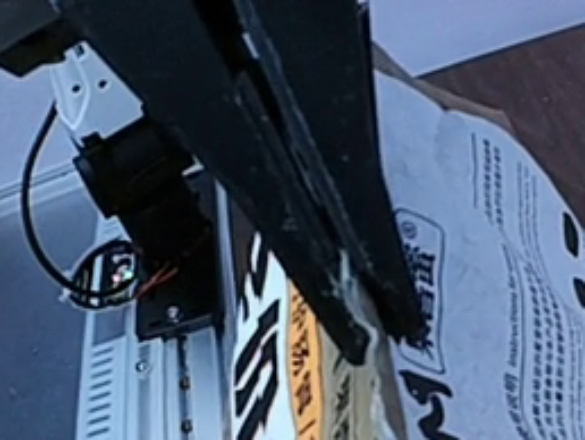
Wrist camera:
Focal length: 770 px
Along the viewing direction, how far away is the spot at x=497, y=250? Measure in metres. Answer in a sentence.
Along the camera's viewing axis, the spot at x=497, y=250 is 0.206 m out.

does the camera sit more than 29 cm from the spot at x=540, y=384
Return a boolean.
false

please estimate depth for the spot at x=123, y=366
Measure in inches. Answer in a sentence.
From the viewpoint of this photo, the spot at x=123, y=366 is 21.9 in away.

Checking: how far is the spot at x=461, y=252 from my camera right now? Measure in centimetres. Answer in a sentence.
Seen from the camera, the spot at x=461, y=252 lies at a depth of 19.1 cm.

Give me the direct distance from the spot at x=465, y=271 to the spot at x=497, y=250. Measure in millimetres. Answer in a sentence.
A straight line from the spot at x=465, y=271 to the spot at x=497, y=250 would be 23 mm long.

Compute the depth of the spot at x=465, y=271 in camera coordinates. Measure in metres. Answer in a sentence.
Relative to the camera, the spot at x=465, y=271 sits at a depth of 0.188 m.

